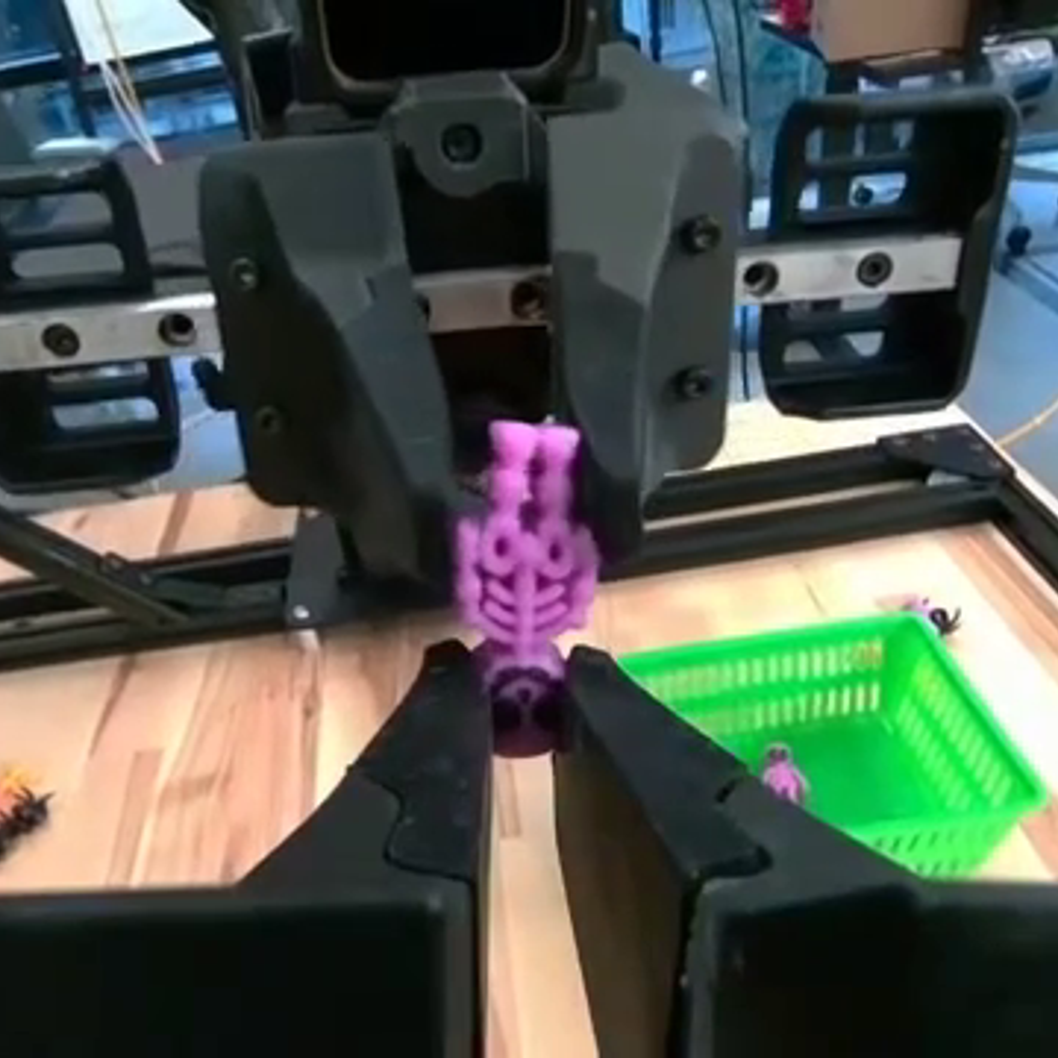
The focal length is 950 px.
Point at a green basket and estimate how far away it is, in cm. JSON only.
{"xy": [841, 721], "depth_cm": 46.3}
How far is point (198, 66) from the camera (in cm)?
281.0
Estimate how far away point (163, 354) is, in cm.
16.7
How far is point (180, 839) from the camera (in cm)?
46.6
